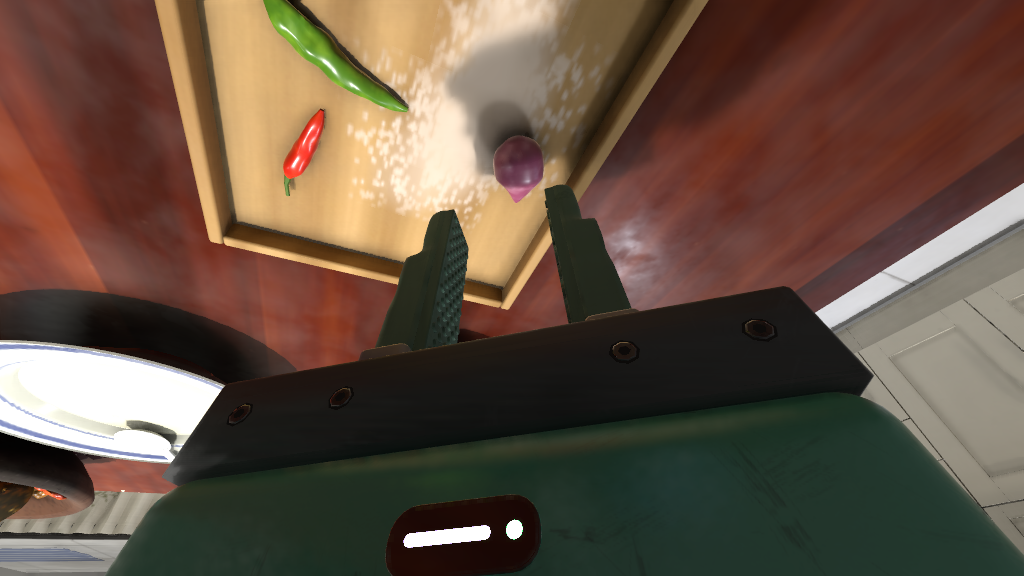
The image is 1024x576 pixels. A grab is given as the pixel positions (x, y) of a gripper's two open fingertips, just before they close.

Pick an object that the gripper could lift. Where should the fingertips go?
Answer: [[482, 182], [563, 140]]

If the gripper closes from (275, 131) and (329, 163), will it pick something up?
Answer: Yes

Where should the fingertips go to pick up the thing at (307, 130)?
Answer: [[266, 130], [333, 173]]

